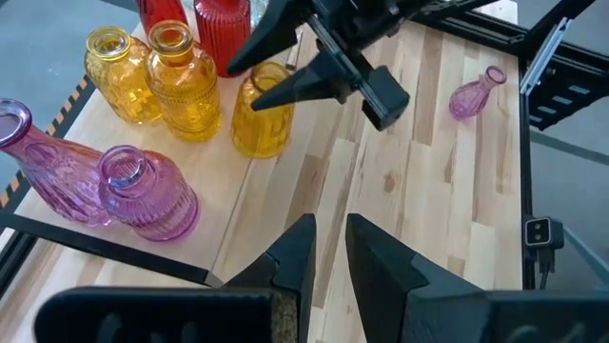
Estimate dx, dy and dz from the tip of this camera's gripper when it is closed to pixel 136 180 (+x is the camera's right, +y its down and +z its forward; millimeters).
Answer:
(-128, -15, 104)

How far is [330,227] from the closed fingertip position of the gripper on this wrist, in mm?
386

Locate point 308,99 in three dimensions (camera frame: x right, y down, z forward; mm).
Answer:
(2, -63, 259)

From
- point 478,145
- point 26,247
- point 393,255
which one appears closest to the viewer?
point 393,255

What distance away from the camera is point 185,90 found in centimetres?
27.0

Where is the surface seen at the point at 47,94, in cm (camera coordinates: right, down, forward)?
(-113.6, -34.8, 133.5)

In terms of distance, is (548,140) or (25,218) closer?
(25,218)

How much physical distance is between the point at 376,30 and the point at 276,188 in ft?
1.016

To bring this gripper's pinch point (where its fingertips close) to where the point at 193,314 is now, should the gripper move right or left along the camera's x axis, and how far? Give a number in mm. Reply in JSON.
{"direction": "left", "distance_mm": 23}

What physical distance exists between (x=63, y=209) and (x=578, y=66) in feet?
3.194

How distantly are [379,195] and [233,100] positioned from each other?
28.6 cm

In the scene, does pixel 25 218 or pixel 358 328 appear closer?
pixel 25 218

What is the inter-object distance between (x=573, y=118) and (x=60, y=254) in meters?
2.469

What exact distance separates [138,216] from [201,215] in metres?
0.097

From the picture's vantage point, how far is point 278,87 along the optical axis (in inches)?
9.52

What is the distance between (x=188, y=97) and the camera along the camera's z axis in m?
0.275

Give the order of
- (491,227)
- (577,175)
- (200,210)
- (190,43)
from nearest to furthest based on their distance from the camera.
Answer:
(190,43), (200,210), (491,227), (577,175)

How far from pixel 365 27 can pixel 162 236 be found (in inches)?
9.69

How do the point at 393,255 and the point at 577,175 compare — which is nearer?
the point at 393,255

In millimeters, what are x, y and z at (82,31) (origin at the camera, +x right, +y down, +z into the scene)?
(-1085, -688, 1475)

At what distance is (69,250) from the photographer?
417mm

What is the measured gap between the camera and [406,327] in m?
0.058

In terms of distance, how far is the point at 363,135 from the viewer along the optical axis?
1.838ft

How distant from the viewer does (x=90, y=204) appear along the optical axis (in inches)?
10.29

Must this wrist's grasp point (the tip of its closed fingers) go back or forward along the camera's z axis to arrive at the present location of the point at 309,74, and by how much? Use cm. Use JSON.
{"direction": "forward", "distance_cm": 12.7}

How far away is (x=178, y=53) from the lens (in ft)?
0.819

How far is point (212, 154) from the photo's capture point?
0.347 metres
